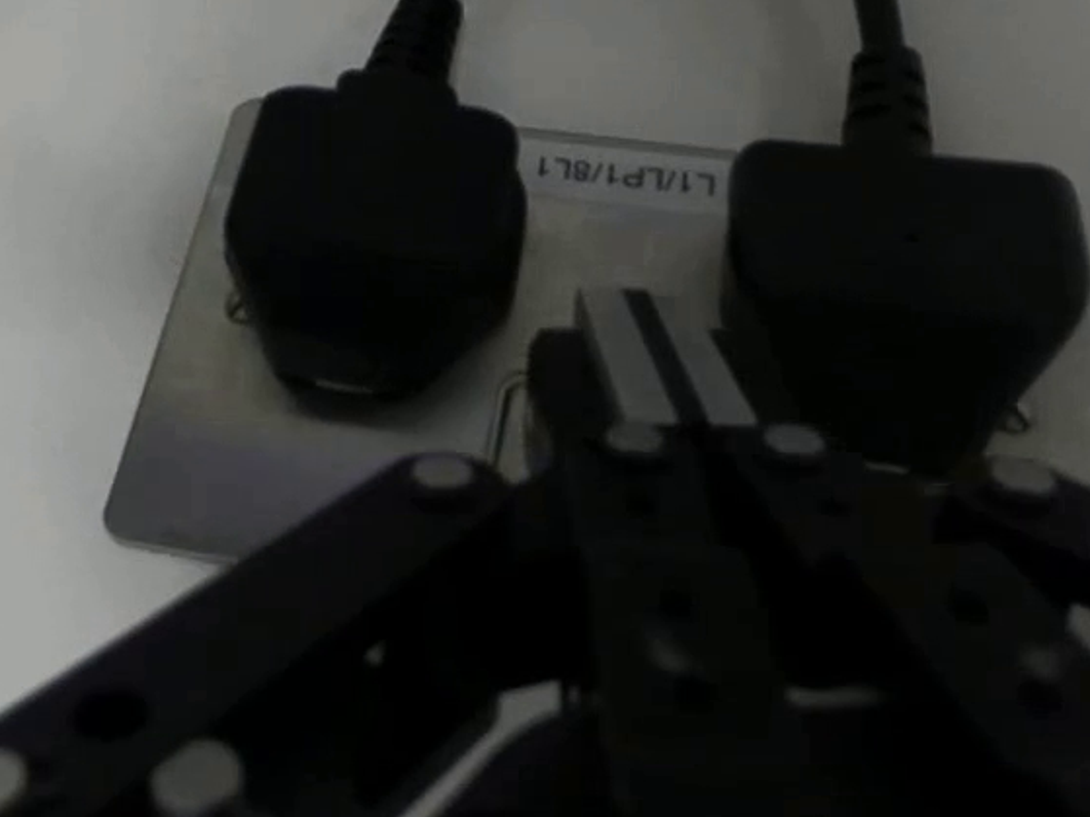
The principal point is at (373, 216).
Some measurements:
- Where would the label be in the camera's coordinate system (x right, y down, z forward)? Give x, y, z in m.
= (0.047, -0.007, 0.233)
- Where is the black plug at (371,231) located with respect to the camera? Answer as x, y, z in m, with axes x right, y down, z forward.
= (0.000, 0.002, 0.204)
